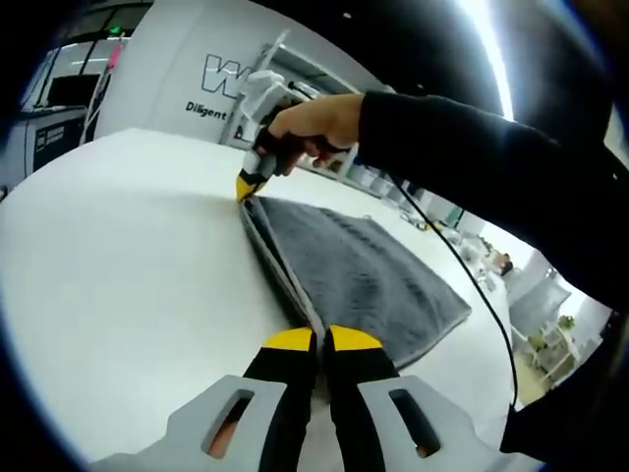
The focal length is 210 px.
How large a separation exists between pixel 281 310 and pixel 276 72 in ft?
9.184

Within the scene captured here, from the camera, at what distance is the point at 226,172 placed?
450 millimetres

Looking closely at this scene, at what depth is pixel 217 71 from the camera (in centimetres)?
166.4

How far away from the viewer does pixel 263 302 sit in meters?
0.158

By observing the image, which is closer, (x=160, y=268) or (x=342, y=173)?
(x=160, y=268)

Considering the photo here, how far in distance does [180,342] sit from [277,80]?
0.993 feet

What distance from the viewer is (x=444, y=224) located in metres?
1.869

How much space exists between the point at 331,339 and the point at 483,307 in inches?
20.48

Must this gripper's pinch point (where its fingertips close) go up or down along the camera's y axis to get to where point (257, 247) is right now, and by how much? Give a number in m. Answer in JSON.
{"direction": "up", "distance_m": 0.037}

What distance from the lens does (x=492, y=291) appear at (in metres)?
0.612

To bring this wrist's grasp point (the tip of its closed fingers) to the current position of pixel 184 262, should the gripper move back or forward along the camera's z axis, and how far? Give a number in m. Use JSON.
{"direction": "forward", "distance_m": 0.027}

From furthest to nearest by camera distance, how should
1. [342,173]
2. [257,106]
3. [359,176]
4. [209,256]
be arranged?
[359,176] → [342,173] → [257,106] → [209,256]

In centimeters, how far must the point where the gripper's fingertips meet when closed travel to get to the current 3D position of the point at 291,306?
4.9

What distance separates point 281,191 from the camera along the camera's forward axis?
495 millimetres

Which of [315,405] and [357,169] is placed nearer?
[315,405]

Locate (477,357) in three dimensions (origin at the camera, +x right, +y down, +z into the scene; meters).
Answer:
(0.217, 0.168, 0.185)

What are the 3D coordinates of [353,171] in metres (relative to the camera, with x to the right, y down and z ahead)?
(0.568, -1.037, 3.275)

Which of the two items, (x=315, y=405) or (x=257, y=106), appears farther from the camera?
(x=257, y=106)

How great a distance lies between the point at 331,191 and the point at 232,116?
2.092 meters

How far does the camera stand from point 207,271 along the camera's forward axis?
6.16 inches

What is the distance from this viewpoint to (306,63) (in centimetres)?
169.8

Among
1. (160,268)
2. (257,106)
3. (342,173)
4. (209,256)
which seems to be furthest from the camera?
(342,173)

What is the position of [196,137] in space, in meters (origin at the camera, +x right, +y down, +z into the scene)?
(-1.484, -1.184, 2.008)

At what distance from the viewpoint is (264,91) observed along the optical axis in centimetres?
22.1

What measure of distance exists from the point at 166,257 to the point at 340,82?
8.491ft

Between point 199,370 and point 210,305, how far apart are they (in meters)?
0.053

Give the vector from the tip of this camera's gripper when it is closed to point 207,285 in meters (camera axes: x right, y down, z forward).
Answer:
(-0.084, -0.011, 0.020)
